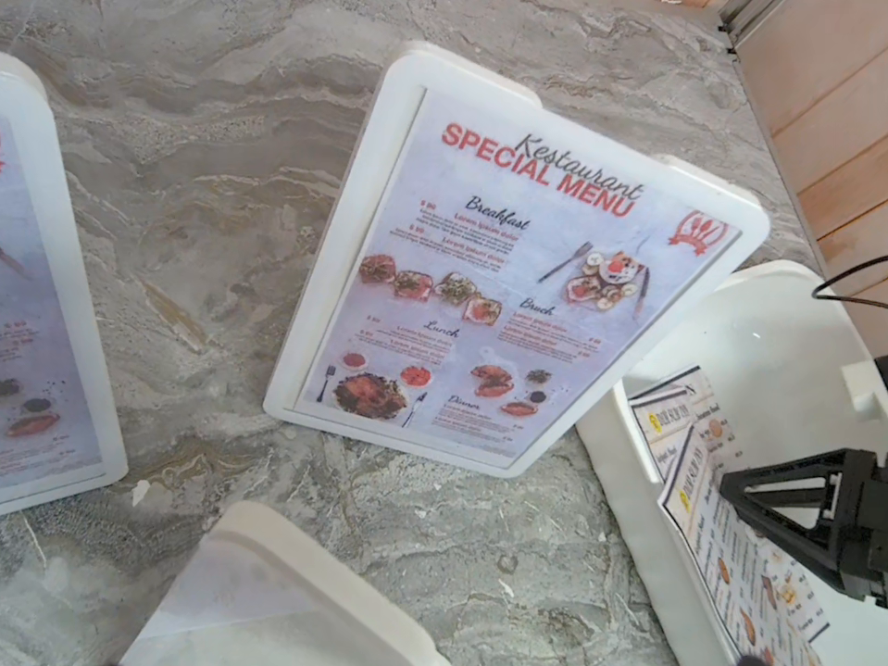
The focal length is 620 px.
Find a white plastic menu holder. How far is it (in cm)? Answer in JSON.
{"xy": [517, 250], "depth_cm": 26.3}
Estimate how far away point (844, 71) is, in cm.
62.3
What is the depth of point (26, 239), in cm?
18.6
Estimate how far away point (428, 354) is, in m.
0.312
